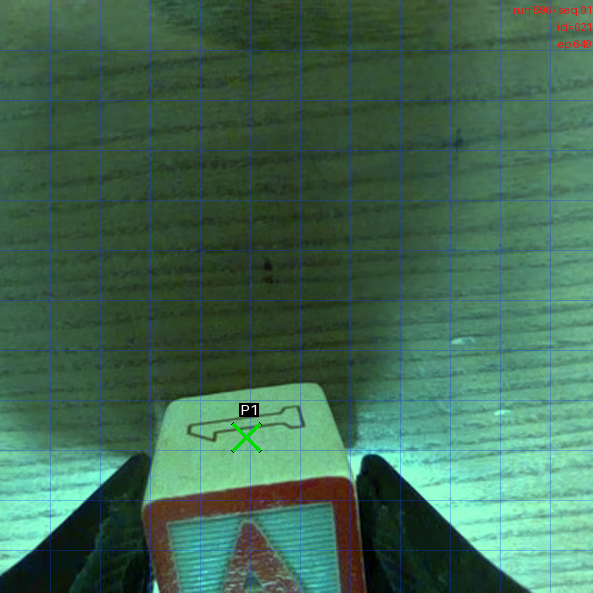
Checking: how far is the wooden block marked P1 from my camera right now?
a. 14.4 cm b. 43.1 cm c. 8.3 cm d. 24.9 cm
c
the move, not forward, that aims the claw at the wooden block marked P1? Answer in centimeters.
right by 0.0 cm, then up by 1.6 cm
